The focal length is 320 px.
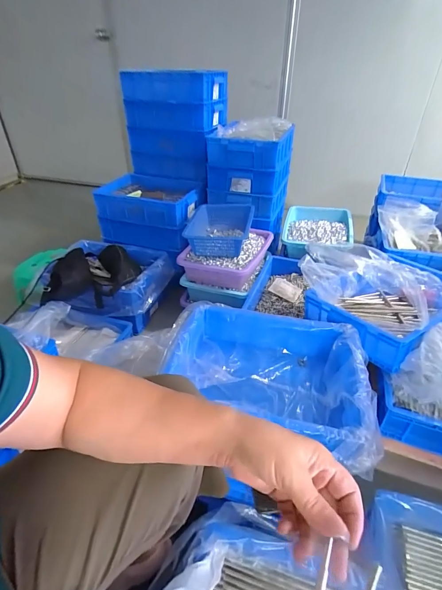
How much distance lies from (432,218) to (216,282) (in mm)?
804

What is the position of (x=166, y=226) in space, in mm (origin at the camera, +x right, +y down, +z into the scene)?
(-225, -280, 1316)

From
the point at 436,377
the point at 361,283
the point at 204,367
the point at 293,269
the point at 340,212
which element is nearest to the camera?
the point at 436,377

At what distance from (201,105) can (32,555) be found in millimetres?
1608

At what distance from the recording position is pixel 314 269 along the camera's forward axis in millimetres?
912

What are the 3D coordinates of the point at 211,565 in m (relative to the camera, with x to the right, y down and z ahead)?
(-0.015, 0.436, 0.515)

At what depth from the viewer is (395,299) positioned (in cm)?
101.0

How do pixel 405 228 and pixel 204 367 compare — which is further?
pixel 405 228

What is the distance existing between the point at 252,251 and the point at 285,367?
0.537 metres

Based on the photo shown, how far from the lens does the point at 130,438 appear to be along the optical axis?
13.13 inches

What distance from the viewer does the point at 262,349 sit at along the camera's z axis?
2.904 feet

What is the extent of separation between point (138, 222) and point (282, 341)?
0.858 metres

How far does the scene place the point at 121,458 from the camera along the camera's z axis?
0.341m

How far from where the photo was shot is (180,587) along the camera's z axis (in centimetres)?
46.1

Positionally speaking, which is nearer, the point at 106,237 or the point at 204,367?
the point at 204,367

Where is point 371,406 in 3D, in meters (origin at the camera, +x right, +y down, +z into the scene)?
(0.296, 0.218, 0.628)

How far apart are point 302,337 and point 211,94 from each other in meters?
1.287

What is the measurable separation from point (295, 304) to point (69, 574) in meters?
0.990

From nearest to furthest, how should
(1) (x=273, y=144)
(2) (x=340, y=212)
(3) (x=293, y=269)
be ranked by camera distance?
(1) (x=273, y=144)
(3) (x=293, y=269)
(2) (x=340, y=212)

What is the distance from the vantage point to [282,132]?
1.384 meters

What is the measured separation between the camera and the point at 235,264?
1.149 meters

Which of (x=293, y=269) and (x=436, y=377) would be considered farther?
(x=293, y=269)

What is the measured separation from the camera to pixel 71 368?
362 mm
